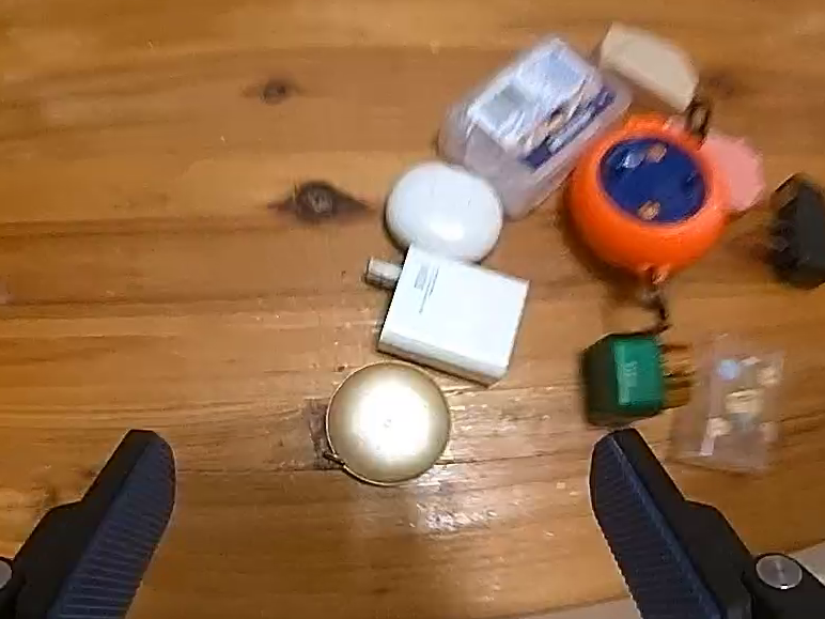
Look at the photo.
Does the round gold compact measure wider than 4.4 inches across? Reply YES or NO.
Answer:
NO.
The round gold compact — depth in inches? Tell me briefly.
Answer:
The depth is 10.3 inches.
Distance of the shiny orange round gadget from the lens in inches? Tell me briefly.
Answer:
It's roughly 10.6 inches from the lens.
What's the depth of the white charger at (454, 316) in this frame in inches? Tell me briefly.
Answer:
Around 10.6 inches.
